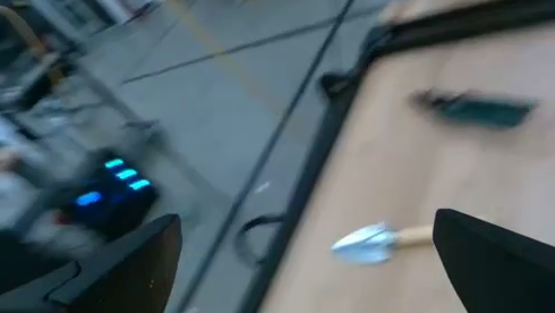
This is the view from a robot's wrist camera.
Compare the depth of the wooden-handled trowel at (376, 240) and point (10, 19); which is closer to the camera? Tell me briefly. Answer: the wooden-handled trowel at (376, 240)
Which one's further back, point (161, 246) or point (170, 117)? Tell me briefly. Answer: Point (170, 117) is the farther one.
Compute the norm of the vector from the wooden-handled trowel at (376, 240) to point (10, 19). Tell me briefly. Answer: That's roughly 3.12m.
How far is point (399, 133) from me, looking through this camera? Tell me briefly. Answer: Roughly 0.52m from the viewpoint.
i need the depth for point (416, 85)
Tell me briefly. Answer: I'd estimate 0.56m.
